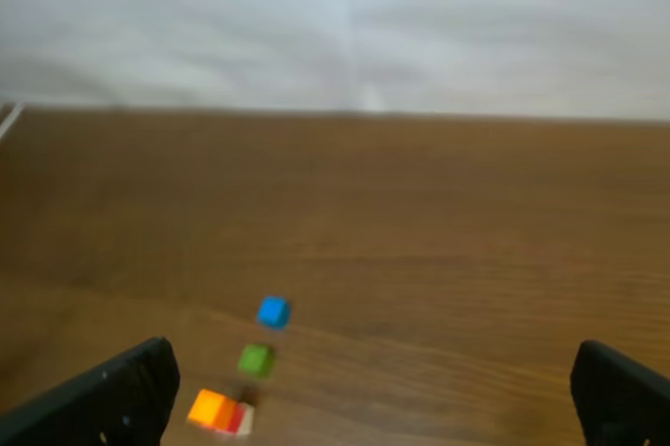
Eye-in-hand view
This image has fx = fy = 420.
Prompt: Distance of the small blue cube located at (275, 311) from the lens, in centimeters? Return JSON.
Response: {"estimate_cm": 48.5}

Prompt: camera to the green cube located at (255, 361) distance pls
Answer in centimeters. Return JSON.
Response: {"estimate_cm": 45.0}

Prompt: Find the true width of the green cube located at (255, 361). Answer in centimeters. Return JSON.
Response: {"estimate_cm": 3.5}

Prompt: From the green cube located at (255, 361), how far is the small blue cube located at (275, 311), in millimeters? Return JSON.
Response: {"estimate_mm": 62}

